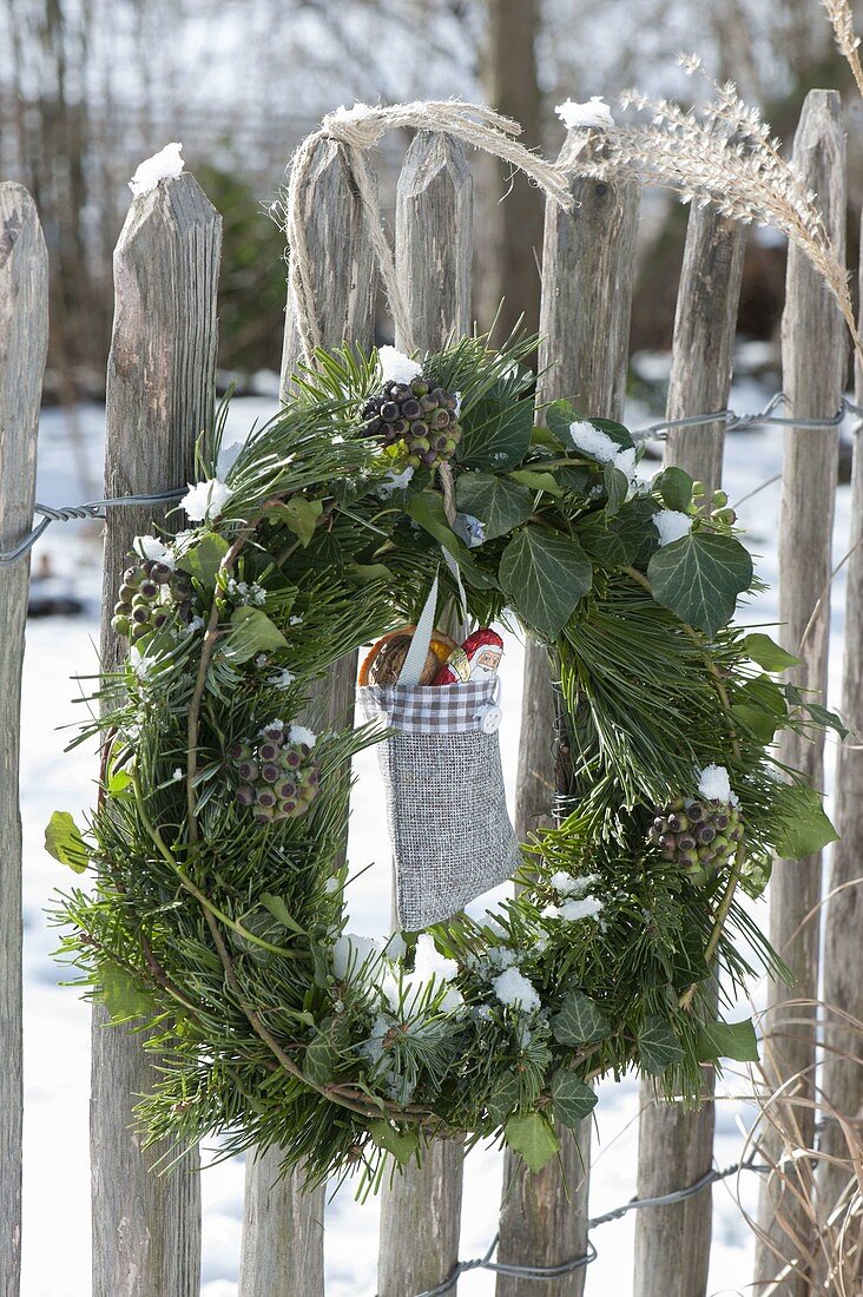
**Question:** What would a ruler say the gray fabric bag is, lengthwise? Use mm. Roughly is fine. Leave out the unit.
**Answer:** 158

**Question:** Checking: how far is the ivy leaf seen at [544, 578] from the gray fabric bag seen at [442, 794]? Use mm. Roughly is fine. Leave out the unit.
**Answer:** 146

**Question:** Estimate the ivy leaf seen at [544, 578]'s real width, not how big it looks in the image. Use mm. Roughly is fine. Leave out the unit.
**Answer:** 58

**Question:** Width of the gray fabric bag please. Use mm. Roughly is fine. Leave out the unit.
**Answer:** 64

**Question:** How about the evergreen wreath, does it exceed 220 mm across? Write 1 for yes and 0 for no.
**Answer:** 1

